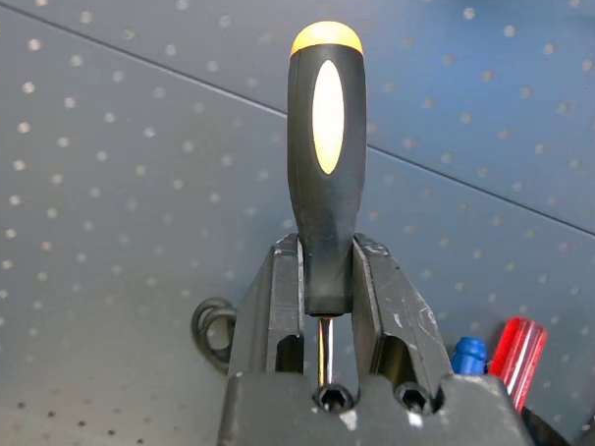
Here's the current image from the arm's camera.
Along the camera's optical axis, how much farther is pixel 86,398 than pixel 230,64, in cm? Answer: 7.8 cm.
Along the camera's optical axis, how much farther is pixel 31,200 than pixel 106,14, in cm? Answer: 3.7 cm.
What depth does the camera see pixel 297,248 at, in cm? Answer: 10.9 cm.
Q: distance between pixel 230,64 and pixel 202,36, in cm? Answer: 2.0 cm.
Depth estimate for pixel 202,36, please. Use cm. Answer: 21.1 cm.
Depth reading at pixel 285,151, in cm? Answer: 23.1 cm.
